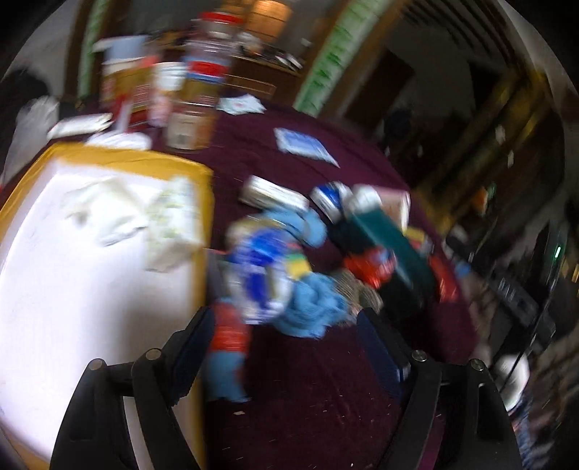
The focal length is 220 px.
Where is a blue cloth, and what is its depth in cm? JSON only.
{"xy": [316, 307], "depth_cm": 17.8}
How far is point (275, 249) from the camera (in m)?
0.176
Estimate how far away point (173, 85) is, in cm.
25.1
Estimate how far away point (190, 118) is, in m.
0.246
